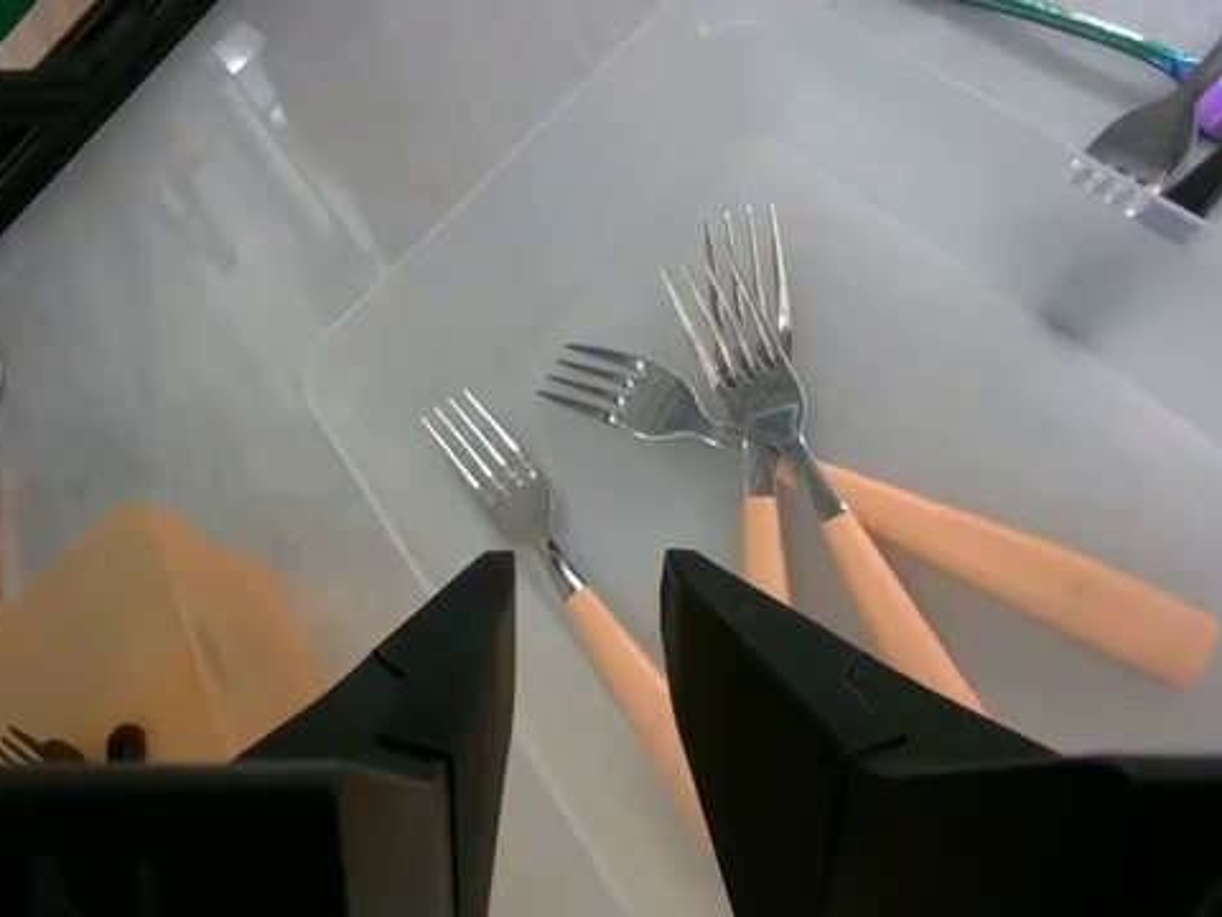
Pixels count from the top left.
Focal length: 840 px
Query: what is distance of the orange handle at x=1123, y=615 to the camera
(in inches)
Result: 7.8 in
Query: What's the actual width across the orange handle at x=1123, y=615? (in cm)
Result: 1.7 cm
